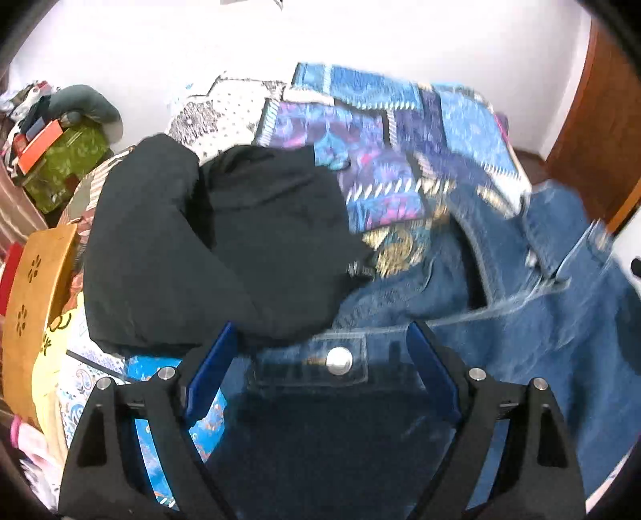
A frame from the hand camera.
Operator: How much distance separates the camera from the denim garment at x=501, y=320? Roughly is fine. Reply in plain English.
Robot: In this image, the depth of the denim garment at x=501, y=320 is roughly 12cm.
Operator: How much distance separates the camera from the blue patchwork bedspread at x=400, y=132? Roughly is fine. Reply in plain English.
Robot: In this image, the depth of the blue patchwork bedspread at x=400, y=132 is roughly 35cm.
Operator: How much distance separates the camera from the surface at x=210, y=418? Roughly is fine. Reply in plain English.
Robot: In this image, the depth of the surface at x=210, y=418 is roughly 17cm.
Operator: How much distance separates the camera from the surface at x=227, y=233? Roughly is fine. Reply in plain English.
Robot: In this image, the depth of the surface at x=227, y=233 is roughly 21cm.
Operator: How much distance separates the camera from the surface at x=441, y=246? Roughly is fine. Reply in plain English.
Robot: In this image, the depth of the surface at x=441, y=246 is roughly 16cm.
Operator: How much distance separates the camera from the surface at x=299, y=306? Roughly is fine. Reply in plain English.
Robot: In this image, the depth of the surface at x=299, y=306 is roughly 13cm.
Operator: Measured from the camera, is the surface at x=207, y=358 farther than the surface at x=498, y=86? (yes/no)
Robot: no
